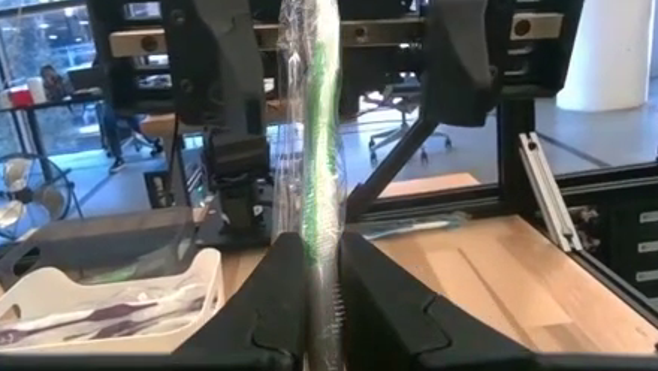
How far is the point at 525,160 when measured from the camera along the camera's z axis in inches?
24.04

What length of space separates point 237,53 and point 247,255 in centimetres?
51.2

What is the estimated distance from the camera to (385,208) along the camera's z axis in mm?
671

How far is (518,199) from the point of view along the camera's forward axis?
2.097ft

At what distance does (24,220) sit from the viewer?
2.834 meters

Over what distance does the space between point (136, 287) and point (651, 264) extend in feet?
2.100

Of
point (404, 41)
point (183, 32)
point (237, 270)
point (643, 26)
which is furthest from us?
point (643, 26)

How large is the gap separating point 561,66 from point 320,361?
6.42 inches

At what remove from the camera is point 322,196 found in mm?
101

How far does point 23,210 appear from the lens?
285.5cm

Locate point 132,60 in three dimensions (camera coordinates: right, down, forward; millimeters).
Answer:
(-79, -50, 186)

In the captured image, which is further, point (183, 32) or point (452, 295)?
point (452, 295)

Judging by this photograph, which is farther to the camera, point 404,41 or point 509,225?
point 509,225

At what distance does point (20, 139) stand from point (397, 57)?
4.569m

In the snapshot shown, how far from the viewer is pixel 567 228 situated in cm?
56.2

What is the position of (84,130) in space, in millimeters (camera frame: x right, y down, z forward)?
(-2012, -447, 3789)

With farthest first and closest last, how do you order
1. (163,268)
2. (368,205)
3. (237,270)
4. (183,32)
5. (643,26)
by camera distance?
(643,26) > (368,205) > (237,270) > (163,268) > (183,32)

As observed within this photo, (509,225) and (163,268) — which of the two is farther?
(509,225)

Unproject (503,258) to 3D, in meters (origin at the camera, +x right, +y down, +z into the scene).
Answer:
(0.188, 0.079, 0.549)

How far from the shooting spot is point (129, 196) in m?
3.234

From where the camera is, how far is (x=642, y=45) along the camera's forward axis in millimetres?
3764

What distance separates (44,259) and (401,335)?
0.615 m

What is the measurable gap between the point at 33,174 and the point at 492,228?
10.679 ft
